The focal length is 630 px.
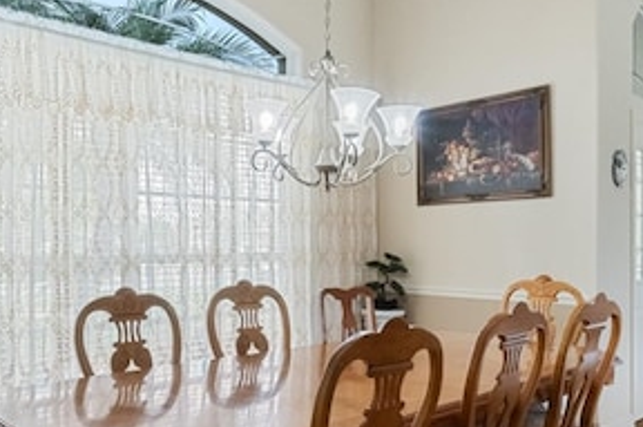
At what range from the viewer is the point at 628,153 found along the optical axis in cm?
423

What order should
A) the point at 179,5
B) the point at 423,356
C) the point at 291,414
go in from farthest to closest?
the point at 179,5 → the point at 423,356 → the point at 291,414

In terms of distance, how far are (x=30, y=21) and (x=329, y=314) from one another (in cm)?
250

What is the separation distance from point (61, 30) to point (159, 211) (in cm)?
108

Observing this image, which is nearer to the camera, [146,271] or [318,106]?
[146,271]

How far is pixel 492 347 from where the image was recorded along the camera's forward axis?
2.92 meters

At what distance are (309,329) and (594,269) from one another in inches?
71.9

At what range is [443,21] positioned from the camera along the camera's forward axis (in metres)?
4.68

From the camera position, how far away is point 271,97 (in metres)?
4.17

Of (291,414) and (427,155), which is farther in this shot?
(427,155)

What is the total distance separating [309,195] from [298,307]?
78 cm

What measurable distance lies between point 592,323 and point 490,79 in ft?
8.24

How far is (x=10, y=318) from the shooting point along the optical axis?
2.92m

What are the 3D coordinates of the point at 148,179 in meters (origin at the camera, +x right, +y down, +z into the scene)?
(-1.00, -0.19, 3.51)

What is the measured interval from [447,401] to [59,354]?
2.08 m

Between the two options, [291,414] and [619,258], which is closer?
[291,414]

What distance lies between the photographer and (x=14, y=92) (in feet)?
9.84

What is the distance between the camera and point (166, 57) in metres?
3.60

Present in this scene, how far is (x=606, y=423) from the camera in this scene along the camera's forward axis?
3956mm

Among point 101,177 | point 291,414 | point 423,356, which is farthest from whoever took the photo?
point 101,177

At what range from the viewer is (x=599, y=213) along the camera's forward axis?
386cm

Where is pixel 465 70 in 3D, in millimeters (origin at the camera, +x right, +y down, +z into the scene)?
(982, -984, 4526)

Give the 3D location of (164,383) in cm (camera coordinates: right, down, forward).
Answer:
(-57, 62, 219)
